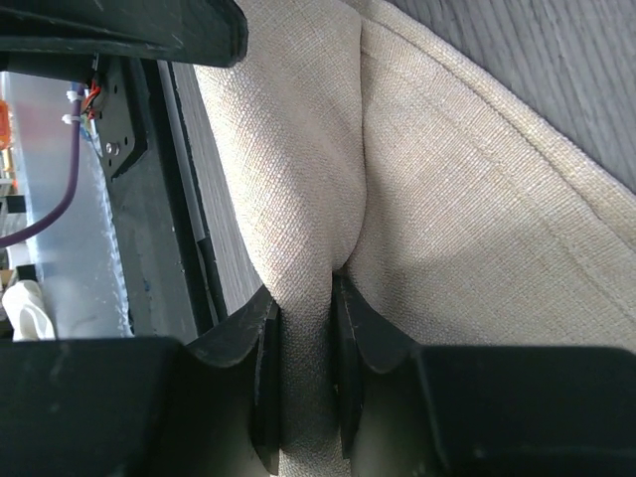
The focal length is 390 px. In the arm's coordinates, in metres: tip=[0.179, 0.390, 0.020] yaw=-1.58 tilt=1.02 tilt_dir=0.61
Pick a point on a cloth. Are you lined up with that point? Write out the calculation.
Cloth: pixel (379, 159)
Where the gripper would land if it went straight down: (328, 281)
Gap right in the image ≈ 0.024 m
Gap up in the image ≈ 0.046 m
Image right, in the arm's axes = (cos(yaw), sin(yaw)) = (cos(-1.58), sin(-1.58)) = (-0.009, -1.000)
Image up, in the arm's axes = (-sin(yaw), cos(yaw)) = (1.000, -0.009)
Move = gap right × image right + gap up × image up = 0.024 × (-0.009, -1.000) + 0.046 × (1.000, -0.009) = (0.046, -0.024) m
New position = tip + move = (0.179, 0.390) + (0.046, -0.024) = (0.225, 0.366) m
Length of the move = √(0.046² + (-0.024)²) = 0.052 m
Lined up (within 0.02 m)? 0.052 ≥ 0.02, so no
